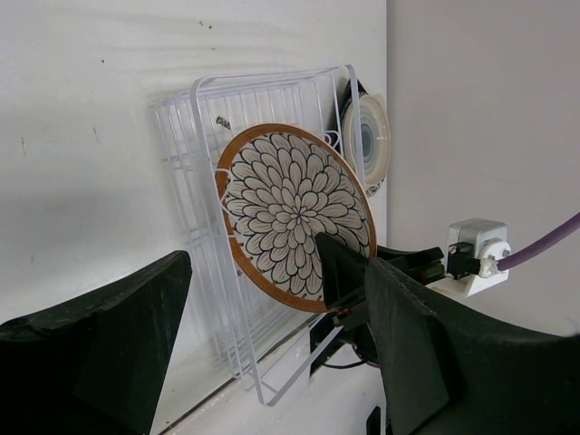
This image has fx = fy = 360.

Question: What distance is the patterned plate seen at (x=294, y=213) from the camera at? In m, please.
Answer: 0.386 m

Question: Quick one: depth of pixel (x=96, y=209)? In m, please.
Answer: 0.367 m

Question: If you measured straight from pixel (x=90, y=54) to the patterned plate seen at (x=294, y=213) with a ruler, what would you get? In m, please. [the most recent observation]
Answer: 0.258 m

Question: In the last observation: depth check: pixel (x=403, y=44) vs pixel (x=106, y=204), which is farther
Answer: pixel (x=403, y=44)

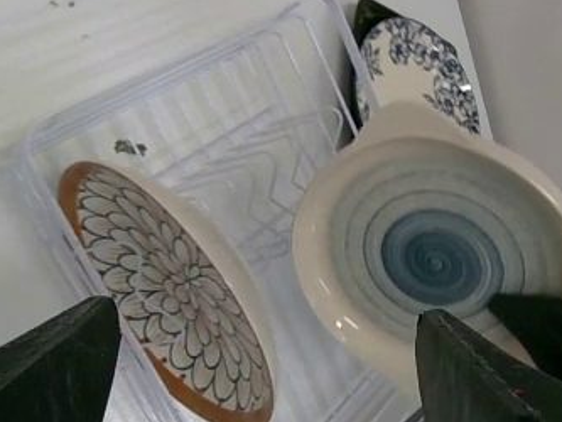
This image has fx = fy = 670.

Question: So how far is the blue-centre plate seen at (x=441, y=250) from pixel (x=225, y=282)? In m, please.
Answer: 0.144 m

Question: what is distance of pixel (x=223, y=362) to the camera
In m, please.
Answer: 0.463 m

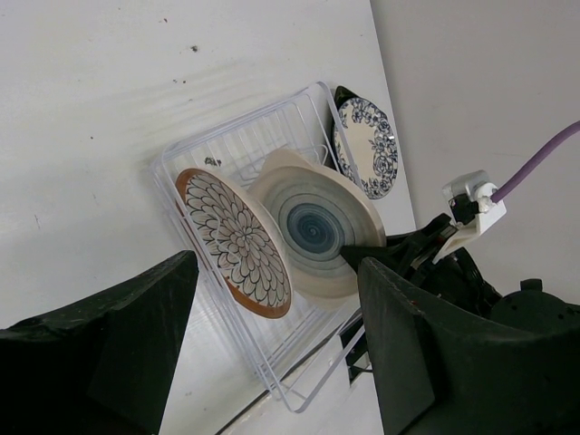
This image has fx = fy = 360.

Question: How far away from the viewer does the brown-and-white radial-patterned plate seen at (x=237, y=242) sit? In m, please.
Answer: 0.462 m

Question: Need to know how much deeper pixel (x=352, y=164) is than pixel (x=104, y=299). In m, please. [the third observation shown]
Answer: 0.630 m

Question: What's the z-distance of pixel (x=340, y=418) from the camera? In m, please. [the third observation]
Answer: 0.727 m

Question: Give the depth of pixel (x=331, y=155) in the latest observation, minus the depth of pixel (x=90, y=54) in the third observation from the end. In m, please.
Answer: 0.348 m

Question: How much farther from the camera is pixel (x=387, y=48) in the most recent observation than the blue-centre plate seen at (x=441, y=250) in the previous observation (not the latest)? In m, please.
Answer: 0.463 m

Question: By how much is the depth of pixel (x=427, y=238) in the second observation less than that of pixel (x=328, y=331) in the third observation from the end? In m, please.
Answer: 0.354 m

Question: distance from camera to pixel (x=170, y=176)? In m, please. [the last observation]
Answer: 0.494 m

